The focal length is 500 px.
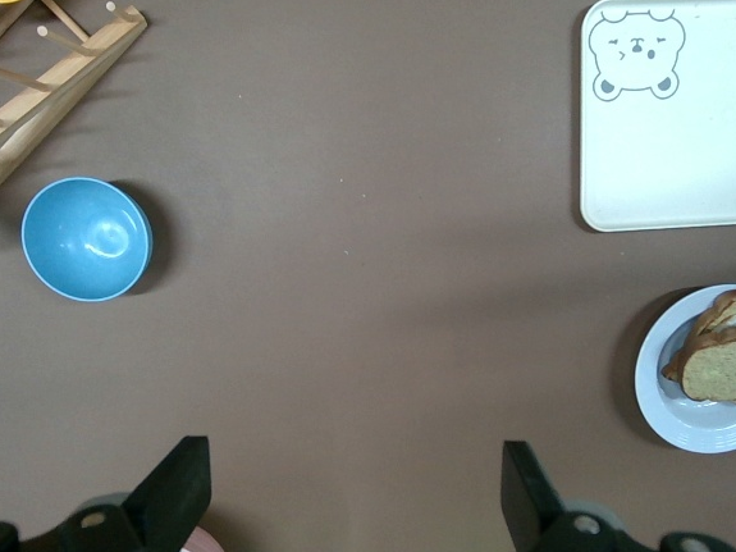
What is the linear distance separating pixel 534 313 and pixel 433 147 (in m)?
0.241

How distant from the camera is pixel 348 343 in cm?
62.1

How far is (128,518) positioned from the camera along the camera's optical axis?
4.54 inches

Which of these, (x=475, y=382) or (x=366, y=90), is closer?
(x=366, y=90)

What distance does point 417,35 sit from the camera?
569 millimetres

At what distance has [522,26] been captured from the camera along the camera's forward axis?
56.8 cm

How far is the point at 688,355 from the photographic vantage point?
0.569 meters

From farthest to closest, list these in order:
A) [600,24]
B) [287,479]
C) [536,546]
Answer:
[287,479] > [600,24] > [536,546]

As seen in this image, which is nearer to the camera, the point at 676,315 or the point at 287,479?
the point at 676,315

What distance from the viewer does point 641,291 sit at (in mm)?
615

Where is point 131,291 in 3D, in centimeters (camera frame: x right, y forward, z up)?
(-28.6, 61.0, -1.9)

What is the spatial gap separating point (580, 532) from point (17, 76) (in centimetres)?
58.9

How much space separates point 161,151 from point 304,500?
0.470 m

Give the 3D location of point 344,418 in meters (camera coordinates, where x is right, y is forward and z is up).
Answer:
(-0.029, 0.635, -0.182)

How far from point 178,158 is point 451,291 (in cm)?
36.1

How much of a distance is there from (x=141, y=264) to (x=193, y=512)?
48.3 centimetres

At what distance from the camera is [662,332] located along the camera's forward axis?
23.18 inches

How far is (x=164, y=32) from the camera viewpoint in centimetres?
56.8

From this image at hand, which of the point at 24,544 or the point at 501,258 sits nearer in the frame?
the point at 24,544

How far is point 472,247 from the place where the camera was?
1.985 ft

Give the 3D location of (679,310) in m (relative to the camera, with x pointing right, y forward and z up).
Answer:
(0.379, 0.585, -0.042)

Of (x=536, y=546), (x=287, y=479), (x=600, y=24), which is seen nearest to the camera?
(x=536, y=546)

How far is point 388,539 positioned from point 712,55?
2.398 feet
